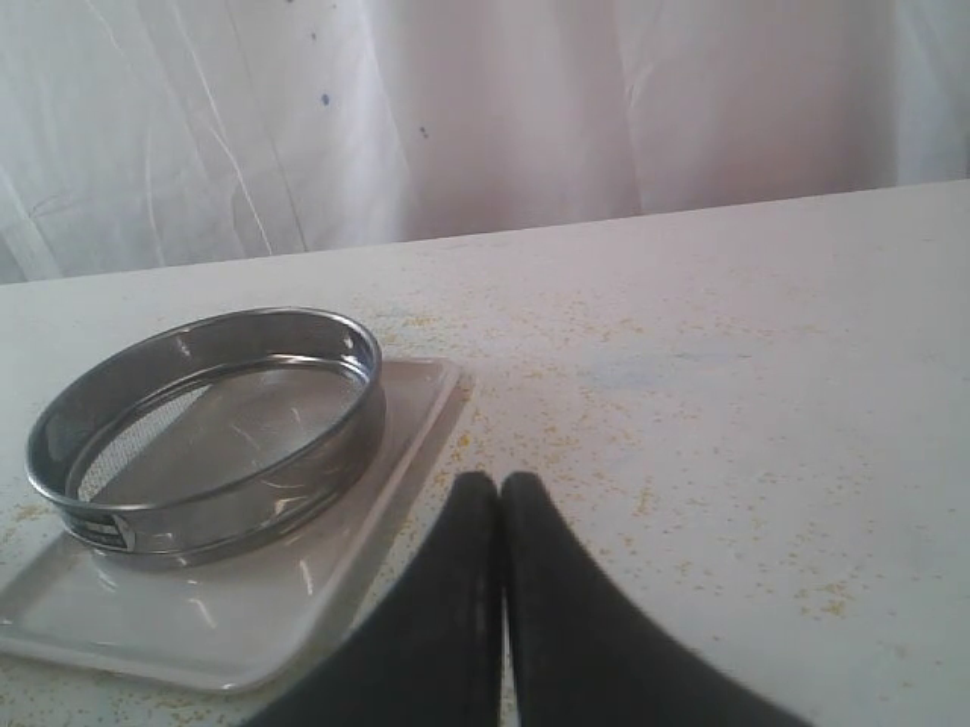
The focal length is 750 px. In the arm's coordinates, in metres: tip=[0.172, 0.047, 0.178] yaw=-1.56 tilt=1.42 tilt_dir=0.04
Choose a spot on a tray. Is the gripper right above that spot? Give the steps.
Tray: pixel (229, 624)
Spot straight below the gripper: below the image
Offset right in the image ≈ -0.152 m
Offset up in the image ≈ 0.156 m
Image right, in the arm's axes = (cos(yaw), sin(yaw)) = (cos(-1.56), sin(-1.56)) = (0.011, -1.000)
Image up, in the arm's axes = (-sin(yaw), cos(yaw)) = (1.000, 0.011)
Move = offset right × image right + offset up × image up = -0.152 × (0.011, -1.000) + 0.156 × (1.000, 0.011) = (0.154, 0.154) m
Target = tip + move = (0.172, 0.047) + (0.154, 0.154) = (0.326, 0.201) m
Length of the move = √(0.154² + 0.154²) = 0.218 m
Lined up (within 0.02 m)? 0.218 ≥ 0.02, so no
